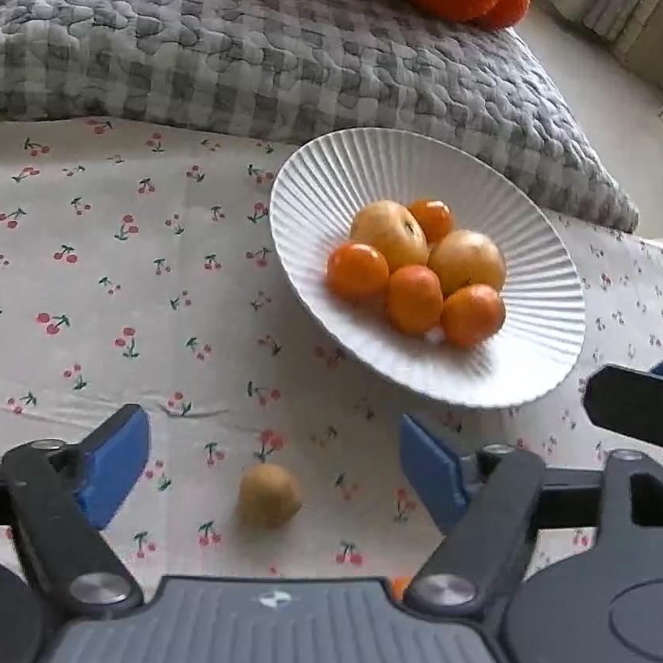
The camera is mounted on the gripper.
Of the two sideways gaps around the white ribbed plate @ (527, 376), is the gap to the left border the larger one?
(A) yes
(B) no
Answer:
(A) yes
Which direction, left or right, would you tug the white ribbed plate @ (527, 376) to get it farther from the middle of the image?
(A) left
(B) right
Answer:
(B) right
